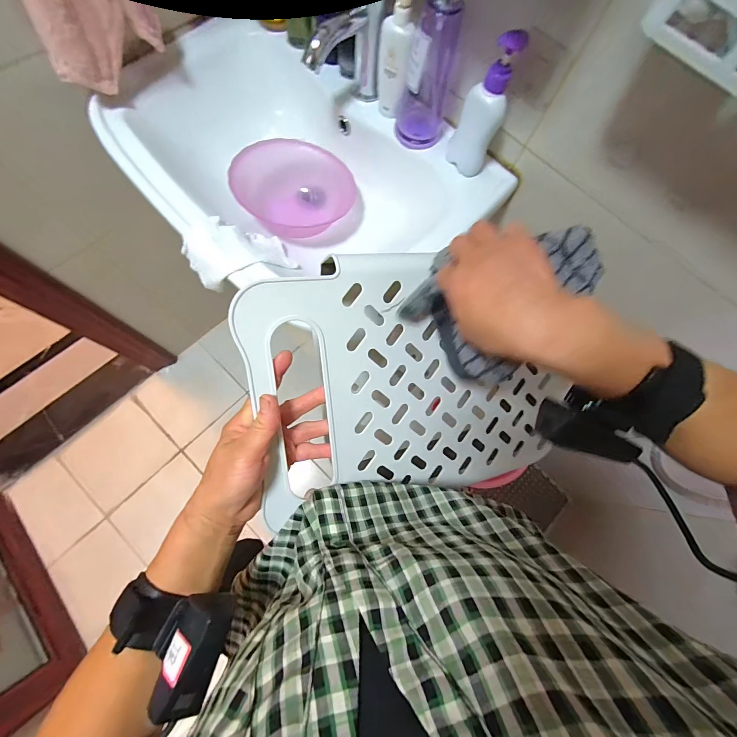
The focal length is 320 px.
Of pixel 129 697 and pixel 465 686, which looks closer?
pixel 465 686

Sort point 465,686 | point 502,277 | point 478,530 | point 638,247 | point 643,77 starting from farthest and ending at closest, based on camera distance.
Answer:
point 638,247 > point 643,77 > point 478,530 > point 502,277 > point 465,686

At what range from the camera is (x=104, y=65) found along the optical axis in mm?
439

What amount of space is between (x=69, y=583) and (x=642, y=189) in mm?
1680

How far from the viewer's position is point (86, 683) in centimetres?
21.2

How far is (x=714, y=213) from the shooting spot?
1.260 feet

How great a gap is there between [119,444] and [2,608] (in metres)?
0.48

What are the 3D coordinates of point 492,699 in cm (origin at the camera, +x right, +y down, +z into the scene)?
(5.2, 13.9, 13.6)

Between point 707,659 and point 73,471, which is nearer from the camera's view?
point 707,659

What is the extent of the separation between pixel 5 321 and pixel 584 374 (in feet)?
5.88

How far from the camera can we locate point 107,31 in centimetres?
42.0

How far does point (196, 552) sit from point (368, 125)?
630 millimetres

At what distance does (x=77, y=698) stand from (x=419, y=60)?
0.69 m

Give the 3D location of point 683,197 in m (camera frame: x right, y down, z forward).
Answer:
(0.388, -0.211, 0.399)

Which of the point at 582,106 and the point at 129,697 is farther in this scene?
the point at 582,106

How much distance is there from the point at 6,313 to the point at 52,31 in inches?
50.74

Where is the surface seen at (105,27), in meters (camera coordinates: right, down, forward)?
(-0.338, -0.438, 0.416)

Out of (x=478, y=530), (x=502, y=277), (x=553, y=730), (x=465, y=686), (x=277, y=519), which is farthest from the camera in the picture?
(x=277, y=519)

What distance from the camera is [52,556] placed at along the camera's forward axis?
1.04 metres

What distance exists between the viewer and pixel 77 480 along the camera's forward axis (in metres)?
1.11

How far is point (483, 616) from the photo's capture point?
0.508 feet

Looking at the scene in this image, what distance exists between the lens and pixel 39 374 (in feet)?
3.79

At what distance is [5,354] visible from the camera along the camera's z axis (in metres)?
1.21
